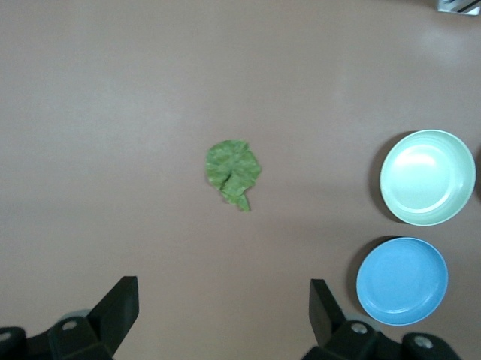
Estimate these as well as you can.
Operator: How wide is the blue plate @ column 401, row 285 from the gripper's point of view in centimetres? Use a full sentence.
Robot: The physical width of the blue plate @ column 401, row 285 comes out to 19.7 centimetres.
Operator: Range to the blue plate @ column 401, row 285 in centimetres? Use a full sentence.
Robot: From the viewpoint of this photo, the blue plate @ column 401, row 285 is 63.1 centimetres away.
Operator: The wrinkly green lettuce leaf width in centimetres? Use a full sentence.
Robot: A gripper closing on the wrinkly green lettuce leaf needs an opening of about 10.4 centimetres.
